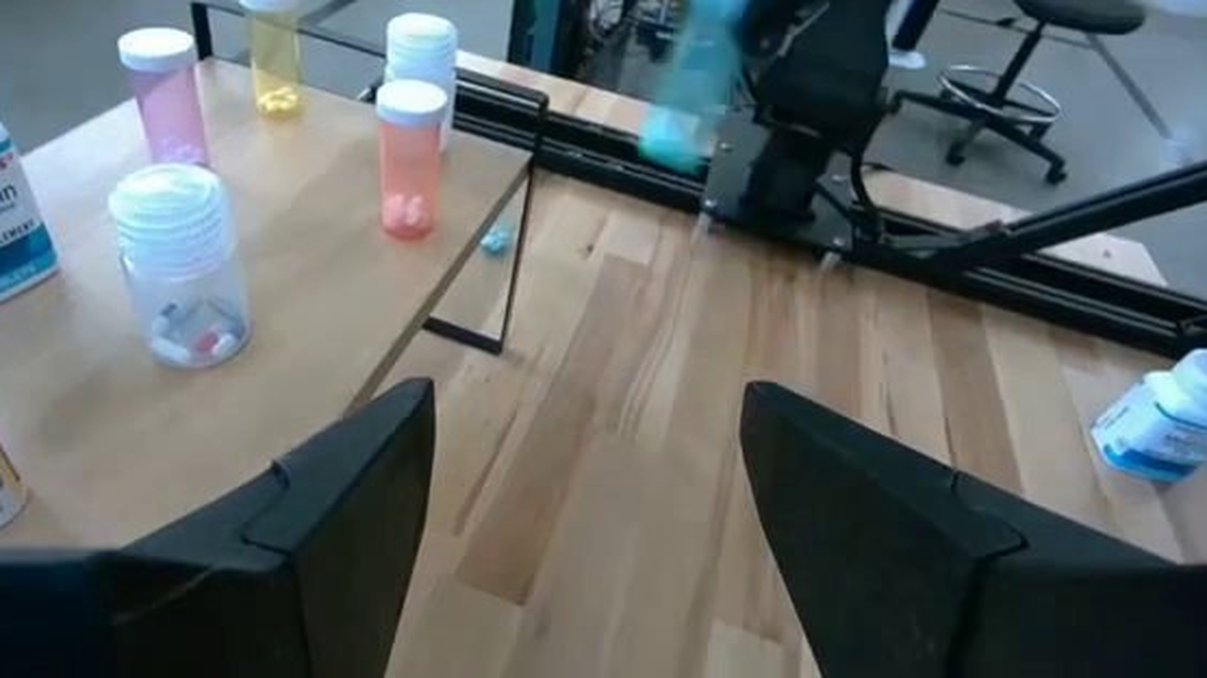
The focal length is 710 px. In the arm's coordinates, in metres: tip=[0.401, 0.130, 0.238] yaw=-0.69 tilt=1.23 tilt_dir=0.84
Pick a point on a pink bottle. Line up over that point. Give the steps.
Pink bottle: at (161, 96)
Where the gripper would land: below the image
Error right in the image ~ -0.158 m
Error up in the image ~ 0.194 m
Image right, in the arm's axes = (cos(yaw), sin(yaw)) = (cos(-0.69), sin(-0.69)) = (0.771, -0.637)
Image up, in the arm's axes = (-sin(yaw), cos(yaw)) = (0.637, 0.771)
Move = error right * image right + error up * image up = -0.158 * (0.771, -0.637) + 0.194 * (0.637, 0.771) = (0.002, 0.250) m
New position = tip + move = (0.401, 0.130) + (0.002, 0.250) = (0.403, 0.380) m
Distance to move = sqrt(0.002**2 + 0.250**2) = 0.250 m
Lined up before the move (within 0.02 m)? 0.250 >= 0.02, so no
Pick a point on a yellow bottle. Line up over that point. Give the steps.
Yellow bottle: at (270, 44)
Where the gripper would land: below the image
Error right in the image ~ -0.137 m
Error up in the image ~ 0.268 m
Image right, in the arm's axes = (cos(yaw), sin(yaw)) = (cos(-0.69), sin(-0.69)) = (0.771, -0.637)
Image up, in the arm's axes = (-sin(yaw), cos(yaw)) = (0.637, 0.771)
Move = error right * image right + error up * image up = -0.137 * (0.771, -0.637) + 0.268 * (0.637, 0.771) = (0.065, 0.294) m
New position = tip + move = (0.401, 0.130) + (0.065, 0.294) = (0.466, 0.424) m
Distance to move = sqrt(0.065**2 + 0.294**2) = 0.301 m
Lined up before the move (within 0.02 m)? 0.301 >= 0.02, so no
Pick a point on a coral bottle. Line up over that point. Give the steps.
Coral bottle: at (409, 157)
Where the gripper would land: below the image
Error right in the image ~ -0.055 m
Error up in the image ~ 0.174 m
Image right, in the arm's axes = (cos(yaw), sin(yaw)) = (cos(-0.69), sin(-0.69)) = (0.771, -0.637)
Image up, in the arm's axes = (-sin(yaw), cos(yaw)) = (0.637, 0.771)
Move = error right * image right + error up * image up = -0.055 * (0.771, -0.637) + 0.174 * (0.637, 0.771) = (0.068, 0.169) m
New position = tip + move = (0.401, 0.130) + (0.068, 0.169) = (0.469, 0.299) m
Distance to move = sqrt(0.068**2 + 0.169**2) = 0.182 m
Lined up before the move (within 0.02 m)? 0.182 >= 0.02, so no
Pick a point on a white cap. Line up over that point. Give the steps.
White cap: at (172, 211)
Where the gripper would land: below the image
Error right in the image ~ -0.112 m
Error up in the image ~ 0.098 m
Image right, in the arm's axes = (cos(yaw), sin(yaw)) = (cos(-0.69), sin(-0.69)) = (0.771, -0.637)
Image up, in the arm's axes = (-sin(yaw), cos(yaw)) = (0.637, 0.771)
Move = error right * image right + error up * image up = -0.112 * (0.771, -0.637) + 0.098 * (0.637, 0.771) = (-0.024, 0.147) m
New position = tip + move = (0.401, 0.130) + (-0.024, 0.147) = (0.377, 0.277) m
Distance to move = sqrt((-0.024)**2 + 0.147**2) = 0.149 m
Lined up before the move (within 0.02 m)? 0.149 >= 0.02, so no
